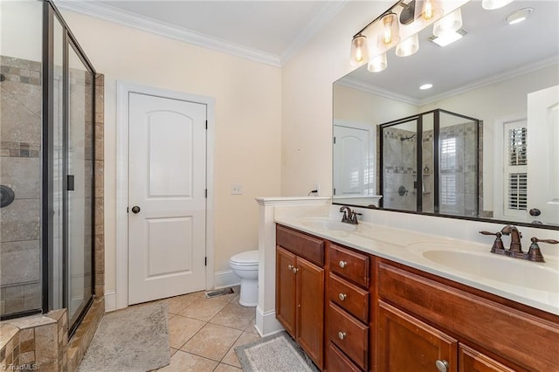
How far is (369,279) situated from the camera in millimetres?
1020

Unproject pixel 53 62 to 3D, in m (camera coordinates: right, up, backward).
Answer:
(-1.43, 0.78, -1.50)

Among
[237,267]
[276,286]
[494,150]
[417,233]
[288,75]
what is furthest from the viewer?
[288,75]

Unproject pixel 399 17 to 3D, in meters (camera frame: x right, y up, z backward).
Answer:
(0.74, 1.04, -1.46)

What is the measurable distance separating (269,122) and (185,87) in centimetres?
97

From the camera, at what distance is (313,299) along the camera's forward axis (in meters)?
1.37

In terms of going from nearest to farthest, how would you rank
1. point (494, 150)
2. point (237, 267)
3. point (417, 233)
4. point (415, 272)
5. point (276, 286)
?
1. point (415, 272)
2. point (494, 150)
3. point (417, 233)
4. point (276, 286)
5. point (237, 267)

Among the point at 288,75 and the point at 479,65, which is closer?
the point at 479,65

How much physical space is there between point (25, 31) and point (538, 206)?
9.86ft

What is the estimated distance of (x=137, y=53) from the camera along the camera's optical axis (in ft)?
7.38

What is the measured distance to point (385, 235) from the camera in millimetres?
1312

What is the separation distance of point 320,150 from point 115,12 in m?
2.22

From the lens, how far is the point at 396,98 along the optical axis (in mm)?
1562

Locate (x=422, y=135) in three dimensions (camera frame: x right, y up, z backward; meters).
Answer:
(0.84, 0.29, -1.39)

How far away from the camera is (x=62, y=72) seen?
1.62 metres

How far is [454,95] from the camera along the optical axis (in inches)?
48.6

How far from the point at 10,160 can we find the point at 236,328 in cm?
200

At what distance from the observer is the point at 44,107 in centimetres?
139

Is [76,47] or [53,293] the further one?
[76,47]

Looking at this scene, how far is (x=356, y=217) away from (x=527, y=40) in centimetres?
123

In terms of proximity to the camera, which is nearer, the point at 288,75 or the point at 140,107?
the point at 140,107

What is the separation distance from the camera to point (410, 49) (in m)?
1.43

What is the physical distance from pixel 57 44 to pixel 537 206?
9.05 ft
